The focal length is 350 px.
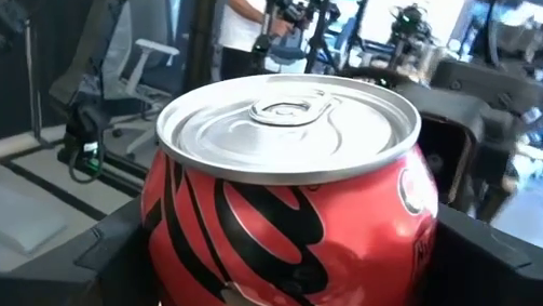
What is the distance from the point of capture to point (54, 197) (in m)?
1.82

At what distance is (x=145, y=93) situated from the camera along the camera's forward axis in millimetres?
2373

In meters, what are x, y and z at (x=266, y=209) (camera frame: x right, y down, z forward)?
(-0.001, 0.010, 0.062)

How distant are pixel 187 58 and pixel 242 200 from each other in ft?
1.53

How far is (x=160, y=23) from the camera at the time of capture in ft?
8.57

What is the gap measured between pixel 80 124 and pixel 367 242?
638 millimetres

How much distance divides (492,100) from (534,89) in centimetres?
2.4

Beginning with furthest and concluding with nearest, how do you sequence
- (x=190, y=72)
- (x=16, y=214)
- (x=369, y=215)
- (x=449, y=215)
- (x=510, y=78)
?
(x=16, y=214) > (x=190, y=72) > (x=510, y=78) > (x=449, y=215) > (x=369, y=215)

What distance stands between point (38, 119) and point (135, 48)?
2.669 feet

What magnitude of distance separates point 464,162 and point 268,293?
12.5 cm

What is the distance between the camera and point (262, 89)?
88mm

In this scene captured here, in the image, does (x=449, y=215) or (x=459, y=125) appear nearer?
(x=449, y=215)

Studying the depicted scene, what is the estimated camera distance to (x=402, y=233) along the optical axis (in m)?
0.07

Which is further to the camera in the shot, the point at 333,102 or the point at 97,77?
the point at 97,77

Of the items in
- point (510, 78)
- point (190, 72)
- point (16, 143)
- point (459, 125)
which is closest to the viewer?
point (459, 125)

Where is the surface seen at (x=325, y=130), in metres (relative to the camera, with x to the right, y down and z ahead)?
(0.011, -0.005, 0.073)

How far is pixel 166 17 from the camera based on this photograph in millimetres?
2687

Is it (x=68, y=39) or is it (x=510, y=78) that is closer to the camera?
(x=510, y=78)

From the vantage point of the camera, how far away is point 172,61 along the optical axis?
254.3cm

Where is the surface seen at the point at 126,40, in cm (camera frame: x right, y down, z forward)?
(-95.2, -73.9, 223.8)

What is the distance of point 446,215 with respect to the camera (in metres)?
0.08

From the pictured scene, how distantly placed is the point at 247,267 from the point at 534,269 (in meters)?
0.05

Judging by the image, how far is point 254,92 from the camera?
86mm
